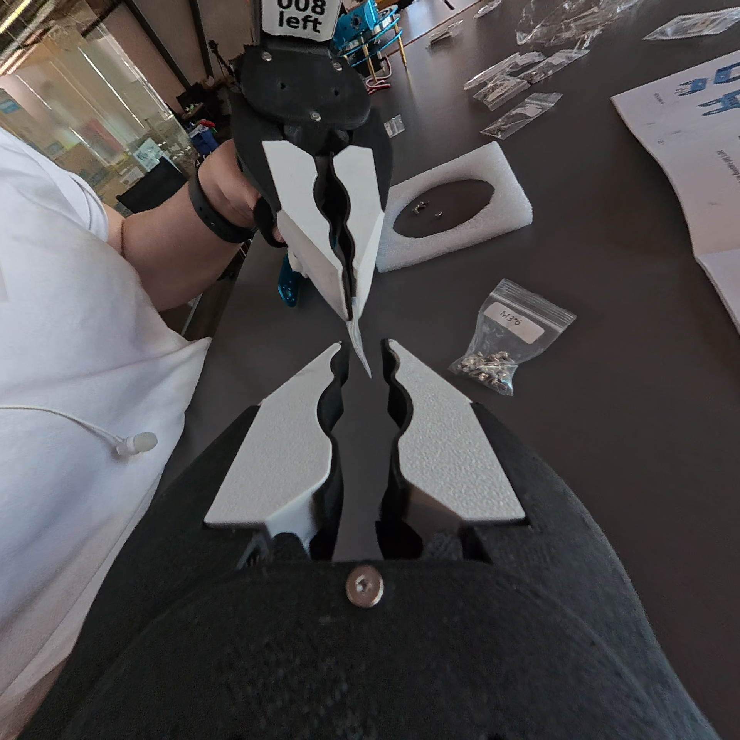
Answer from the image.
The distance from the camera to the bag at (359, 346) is 0.18 m.
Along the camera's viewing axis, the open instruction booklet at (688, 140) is 0.19 m out.
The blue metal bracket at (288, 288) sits 0.28 m from the camera.
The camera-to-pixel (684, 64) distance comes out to 0.25 m.
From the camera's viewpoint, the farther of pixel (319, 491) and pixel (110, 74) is pixel (110, 74).
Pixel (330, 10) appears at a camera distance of 0.16 m.
